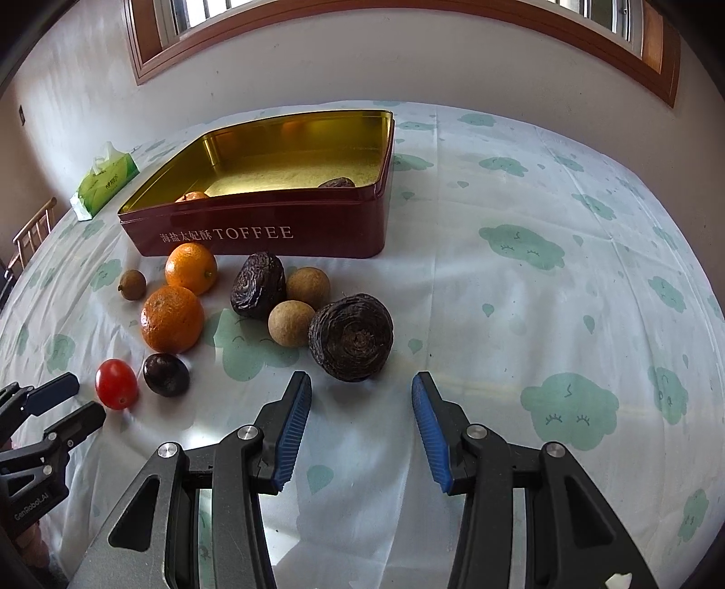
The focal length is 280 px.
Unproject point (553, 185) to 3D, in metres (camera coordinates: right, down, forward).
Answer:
(0.220, -0.140, 0.239)

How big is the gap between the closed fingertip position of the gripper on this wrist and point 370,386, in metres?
0.004

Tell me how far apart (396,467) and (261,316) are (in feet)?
0.333

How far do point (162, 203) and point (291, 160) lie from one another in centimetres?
15.3

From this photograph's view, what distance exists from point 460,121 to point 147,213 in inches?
17.08

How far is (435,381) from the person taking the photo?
12.9 cm

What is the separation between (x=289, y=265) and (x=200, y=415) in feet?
0.360

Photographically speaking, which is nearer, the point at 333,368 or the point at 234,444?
the point at 234,444

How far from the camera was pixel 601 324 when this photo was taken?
0.138 meters

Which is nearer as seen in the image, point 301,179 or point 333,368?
point 333,368

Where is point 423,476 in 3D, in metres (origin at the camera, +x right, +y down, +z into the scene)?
(0.027, 0.073, 0.103)

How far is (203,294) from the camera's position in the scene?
170mm

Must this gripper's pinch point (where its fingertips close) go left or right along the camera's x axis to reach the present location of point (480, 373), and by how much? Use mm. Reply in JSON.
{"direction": "right", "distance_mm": 59}

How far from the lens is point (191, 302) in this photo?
13.9 cm

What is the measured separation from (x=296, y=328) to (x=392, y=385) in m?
0.054

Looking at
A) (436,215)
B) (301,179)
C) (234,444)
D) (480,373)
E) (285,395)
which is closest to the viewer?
(234,444)

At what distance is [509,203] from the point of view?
21.3 cm

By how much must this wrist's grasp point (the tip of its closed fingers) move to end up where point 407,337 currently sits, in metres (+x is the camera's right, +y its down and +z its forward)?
(0.023, -0.021, 0.015)

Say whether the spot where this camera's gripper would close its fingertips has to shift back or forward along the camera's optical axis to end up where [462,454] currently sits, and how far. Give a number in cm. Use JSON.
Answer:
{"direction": "back", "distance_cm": 6.0}

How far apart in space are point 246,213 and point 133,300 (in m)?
0.122

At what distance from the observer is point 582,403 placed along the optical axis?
112mm

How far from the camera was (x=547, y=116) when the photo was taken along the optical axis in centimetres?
40.8

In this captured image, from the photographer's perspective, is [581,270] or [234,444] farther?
[581,270]

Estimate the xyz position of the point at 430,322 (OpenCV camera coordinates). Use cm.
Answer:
(3.7, 0.8, 14.8)

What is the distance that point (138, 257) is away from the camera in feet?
0.673

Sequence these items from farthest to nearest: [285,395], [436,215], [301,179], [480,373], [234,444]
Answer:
[301,179], [436,215], [480,373], [285,395], [234,444]

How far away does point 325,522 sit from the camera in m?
0.093
